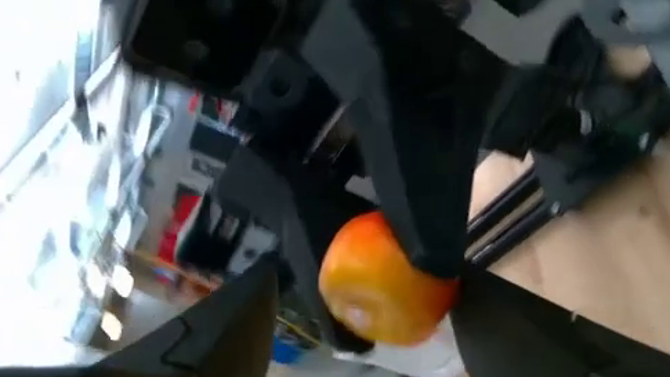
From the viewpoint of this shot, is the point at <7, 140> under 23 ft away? yes
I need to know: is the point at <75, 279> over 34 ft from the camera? no
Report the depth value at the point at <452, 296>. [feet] 0.3 ft
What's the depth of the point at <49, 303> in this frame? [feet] 14.9 ft
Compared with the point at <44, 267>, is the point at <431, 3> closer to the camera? yes
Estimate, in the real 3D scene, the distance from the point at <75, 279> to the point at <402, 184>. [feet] 17.9 ft
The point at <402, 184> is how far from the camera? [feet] 0.3 ft
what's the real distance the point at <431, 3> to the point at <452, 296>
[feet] 0.3 ft
